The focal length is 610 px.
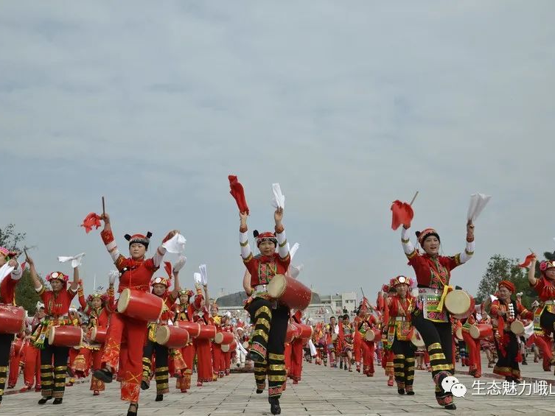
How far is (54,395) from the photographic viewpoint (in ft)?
33.7

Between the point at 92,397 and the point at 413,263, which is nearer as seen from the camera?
the point at 413,263

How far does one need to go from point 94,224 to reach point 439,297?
453 centimetres

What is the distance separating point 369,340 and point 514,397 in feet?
35.1

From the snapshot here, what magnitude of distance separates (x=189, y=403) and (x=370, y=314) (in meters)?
12.5

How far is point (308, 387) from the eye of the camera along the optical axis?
44.1 feet

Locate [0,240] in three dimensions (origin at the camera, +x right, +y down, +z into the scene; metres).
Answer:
(-22.04, 2.58, 47.97)

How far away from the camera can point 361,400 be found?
9.15 m

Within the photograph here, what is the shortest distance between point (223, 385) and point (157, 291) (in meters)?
4.59

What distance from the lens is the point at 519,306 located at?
12.6m

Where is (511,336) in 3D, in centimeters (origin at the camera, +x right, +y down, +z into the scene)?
(458, 251, 1191)

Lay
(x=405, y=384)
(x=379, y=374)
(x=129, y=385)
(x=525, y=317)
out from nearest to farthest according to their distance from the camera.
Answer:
1. (x=129, y=385)
2. (x=405, y=384)
3. (x=525, y=317)
4. (x=379, y=374)

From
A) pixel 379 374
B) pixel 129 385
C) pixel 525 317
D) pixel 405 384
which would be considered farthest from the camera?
pixel 379 374

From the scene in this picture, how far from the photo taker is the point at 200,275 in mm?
14144

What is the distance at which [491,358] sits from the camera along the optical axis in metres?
23.3

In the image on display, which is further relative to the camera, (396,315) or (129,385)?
(396,315)

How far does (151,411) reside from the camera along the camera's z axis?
25.6 feet

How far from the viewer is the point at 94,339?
1180 cm

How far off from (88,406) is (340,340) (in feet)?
58.2

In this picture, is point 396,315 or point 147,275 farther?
point 396,315

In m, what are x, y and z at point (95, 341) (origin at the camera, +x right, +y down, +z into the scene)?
(-3.55, 2.61, 11.80)

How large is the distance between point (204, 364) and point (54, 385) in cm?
520

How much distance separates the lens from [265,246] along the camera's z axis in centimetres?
831
